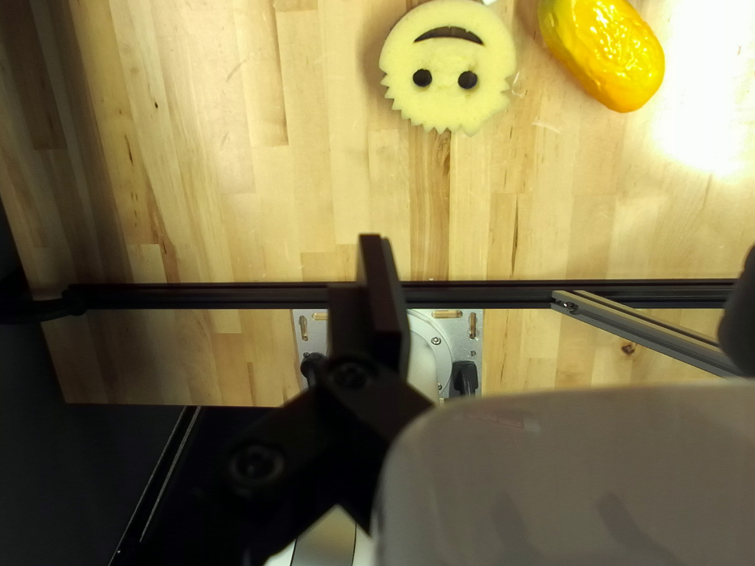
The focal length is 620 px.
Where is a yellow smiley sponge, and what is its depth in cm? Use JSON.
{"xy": [448, 53], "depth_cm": 46.6}
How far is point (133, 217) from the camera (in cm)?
60.5
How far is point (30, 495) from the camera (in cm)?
69.5
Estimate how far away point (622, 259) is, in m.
0.554
